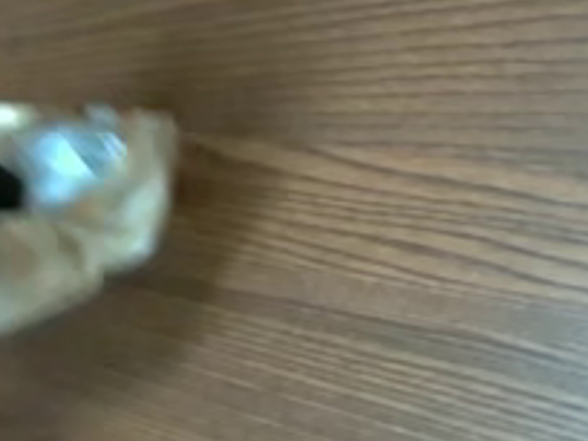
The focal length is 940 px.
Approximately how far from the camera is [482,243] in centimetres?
38.9

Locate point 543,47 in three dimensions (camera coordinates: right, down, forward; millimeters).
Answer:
(107, -74, 392)

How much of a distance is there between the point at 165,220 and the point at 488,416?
196mm

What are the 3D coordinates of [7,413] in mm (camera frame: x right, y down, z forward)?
(-152, 103, 511)

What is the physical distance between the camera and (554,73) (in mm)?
387

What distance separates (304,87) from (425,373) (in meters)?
0.151

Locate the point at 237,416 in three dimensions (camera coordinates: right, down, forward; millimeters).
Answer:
(-25, 91, 435)

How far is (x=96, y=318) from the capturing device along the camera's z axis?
49.2 cm

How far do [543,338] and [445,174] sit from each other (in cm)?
8.4

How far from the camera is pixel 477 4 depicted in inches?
16.26

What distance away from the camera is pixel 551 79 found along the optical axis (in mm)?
387

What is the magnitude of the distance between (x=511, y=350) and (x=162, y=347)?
17.8cm

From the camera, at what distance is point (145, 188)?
0.430m

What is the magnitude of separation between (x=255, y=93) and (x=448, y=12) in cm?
10.5

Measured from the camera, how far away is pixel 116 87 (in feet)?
1.698

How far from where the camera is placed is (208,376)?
0.448 meters

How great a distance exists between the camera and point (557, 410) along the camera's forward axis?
14.13 inches
